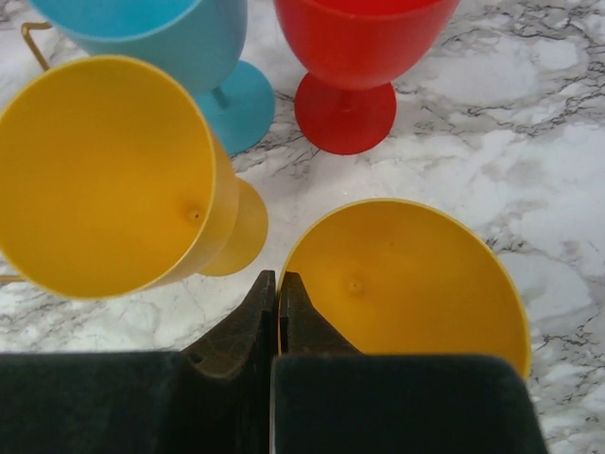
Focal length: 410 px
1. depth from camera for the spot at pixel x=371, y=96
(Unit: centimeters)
The distance between the lens and the spot at pixel x=371, y=96 is 29.8 centimeters.
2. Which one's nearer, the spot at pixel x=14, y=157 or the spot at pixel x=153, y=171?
Of the spot at pixel x=14, y=157 and the spot at pixel x=153, y=171, the camera is closer to the spot at pixel x=14, y=157.
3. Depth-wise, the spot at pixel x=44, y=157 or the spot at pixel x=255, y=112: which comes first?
Out of the spot at pixel x=44, y=157 and the spot at pixel x=255, y=112, closest to the camera is the spot at pixel x=44, y=157.
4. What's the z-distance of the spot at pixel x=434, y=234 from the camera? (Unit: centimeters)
From where the picture was taken, the spot at pixel x=434, y=234 is about 15.6 centimeters away.
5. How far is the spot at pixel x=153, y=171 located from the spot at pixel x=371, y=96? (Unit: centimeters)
The spot at pixel x=153, y=171 and the spot at pixel x=371, y=96 are 16.8 centimeters apart.
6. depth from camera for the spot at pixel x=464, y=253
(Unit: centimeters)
From the viewpoint of this photo, the spot at pixel x=464, y=253 is 15.1 centimeters away.
